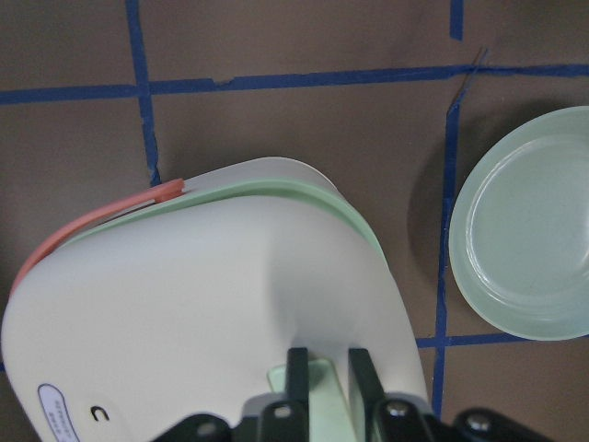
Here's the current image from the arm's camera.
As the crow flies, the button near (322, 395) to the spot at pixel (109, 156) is 0.297 meters.
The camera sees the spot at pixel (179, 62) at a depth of 0.333 meters.
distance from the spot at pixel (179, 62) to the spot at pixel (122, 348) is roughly 0.230 meters
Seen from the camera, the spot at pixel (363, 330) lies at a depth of 0.182 meters.
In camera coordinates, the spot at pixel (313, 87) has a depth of 0.341 meters.
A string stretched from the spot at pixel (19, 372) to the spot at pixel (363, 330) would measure 0.162 meters.
